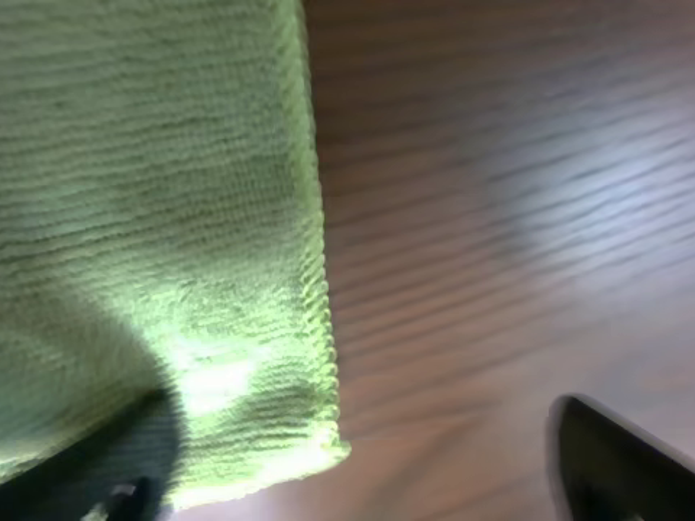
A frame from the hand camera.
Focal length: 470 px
- In this picture, how far from the camera is the surface at [616, 181]?
- 11.4 centimetres
- Depth comparison between the surface at [640, 317] and the surface at [223, 133]: which is farther?
- The surface at [640, 317]
- So how much further back is the surface at [396, 481] than the surface at [533, 138], then?
- 4.1 centimetres
- I'd like the distance from the camera to the surface at [298, 161].
- 8.6 centimetres
- Checking: how far is the surface at [407, 86] from my camera right now?
- 8.6 centimetres
- How far apart are the surface at [298, 161] and the surface at [407, 86] in real space, point to point?
- 2.4 centimetres
